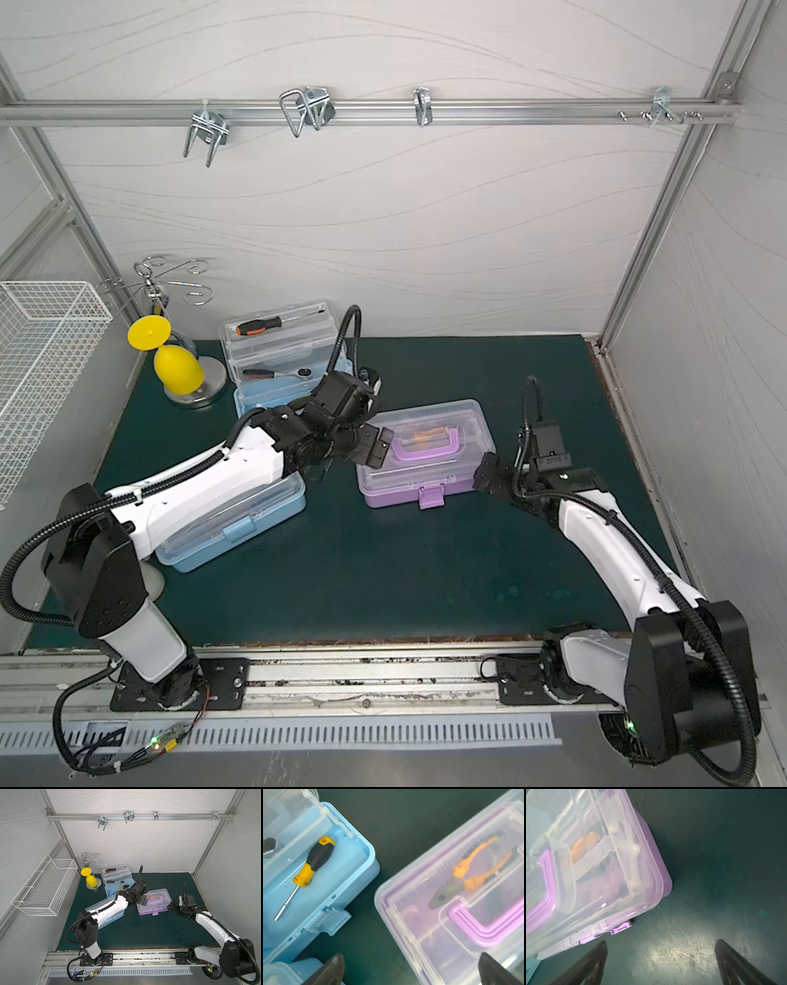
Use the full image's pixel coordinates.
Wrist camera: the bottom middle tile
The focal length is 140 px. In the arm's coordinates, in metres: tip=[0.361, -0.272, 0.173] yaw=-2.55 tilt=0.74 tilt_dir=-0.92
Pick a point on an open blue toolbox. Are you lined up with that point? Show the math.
Open blue toolbox: at (348, 888)
Spot straight below the gripper: (416, 939)
Gap right in the picture: about -0.107 m
Gap up in the picture: about 0.077 m
Picture right, in the arm's axes = (cos(yaw), sin(yaw)) = (cos(-2.55), sin(-2.55)) = (-0.830, -0.558)
Picture up, in the arm's axes = (-sin(yaw), cos(yaw)) = (0.558, -0.830)
Move = gap right * picture right + gap up * picture up = -0.107 * (-0.830, -0.558) + 0.077 * (0.558, -0.830) = (0.132, -0.004) m
Target = tip + move = (0.361, -0.272) + (0.132, -0.004) = (0.493, -0.276) m
Length of the move = sqrt(0.132^2 + (-0.004)^2) = 0.132 m
Lined up (within 0.02 m)? 0.132 >= 0.02, so no
